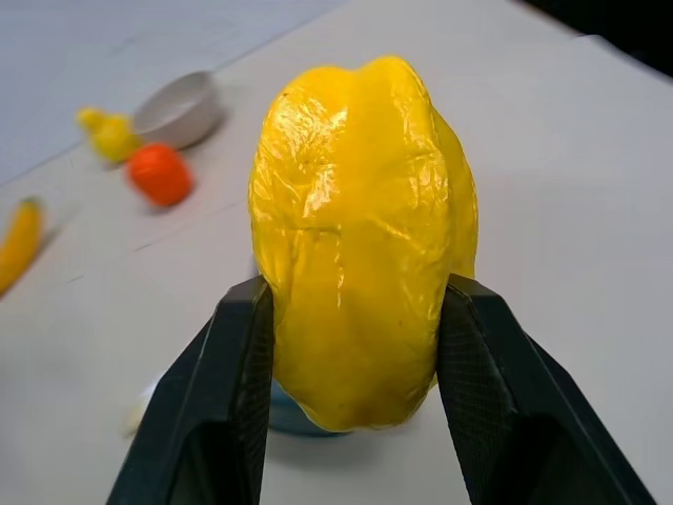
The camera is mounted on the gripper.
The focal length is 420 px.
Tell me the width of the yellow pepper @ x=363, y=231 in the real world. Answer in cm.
5.3 centimeters

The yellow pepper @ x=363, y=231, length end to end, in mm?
84 millimeters

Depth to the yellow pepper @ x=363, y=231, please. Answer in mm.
82 millimeters

